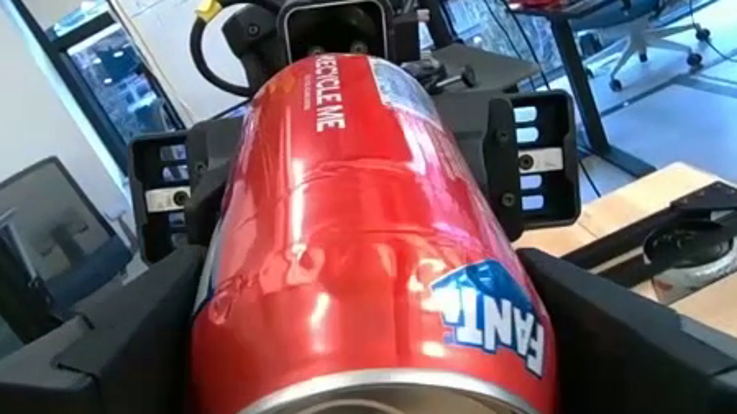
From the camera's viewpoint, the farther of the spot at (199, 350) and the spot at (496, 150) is the spot at (496, 150).
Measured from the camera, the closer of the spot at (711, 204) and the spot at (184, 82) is the spot at (711, 204).
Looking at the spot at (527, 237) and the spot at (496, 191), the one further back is the spot at (527, 237).
